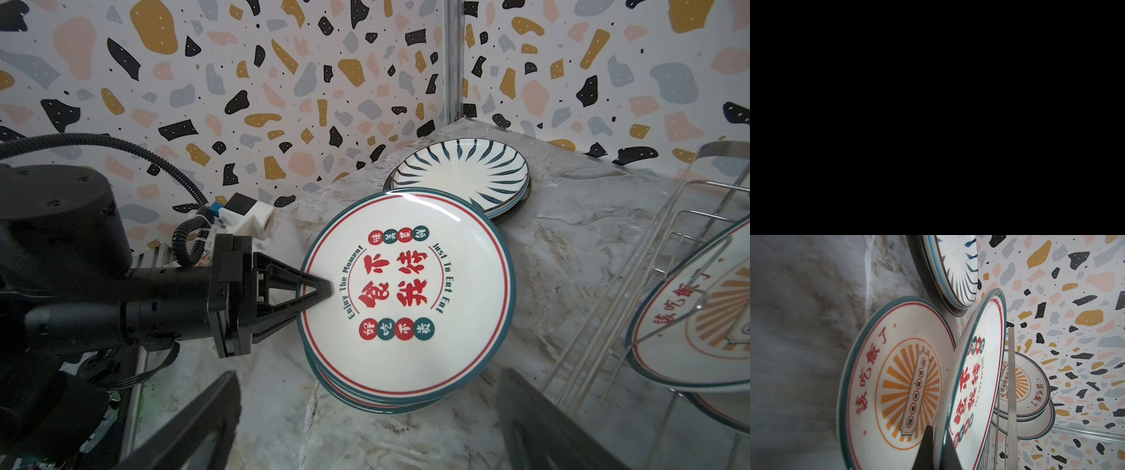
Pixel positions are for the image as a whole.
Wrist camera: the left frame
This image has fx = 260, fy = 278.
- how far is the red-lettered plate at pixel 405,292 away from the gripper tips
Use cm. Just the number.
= 17
